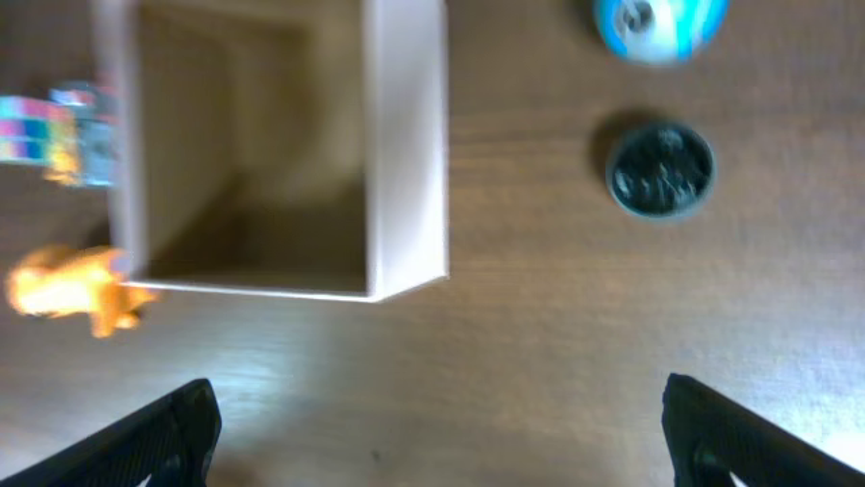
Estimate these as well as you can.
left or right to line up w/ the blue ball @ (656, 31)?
right

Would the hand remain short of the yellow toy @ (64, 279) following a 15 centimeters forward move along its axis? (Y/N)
Y

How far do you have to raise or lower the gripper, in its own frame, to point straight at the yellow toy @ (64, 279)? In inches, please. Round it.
down: 4 inches

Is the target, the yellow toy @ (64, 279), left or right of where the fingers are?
left

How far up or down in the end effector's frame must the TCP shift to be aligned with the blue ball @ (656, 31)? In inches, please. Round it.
up: 3 inches

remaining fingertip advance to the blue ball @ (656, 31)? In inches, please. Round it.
about 6 inches

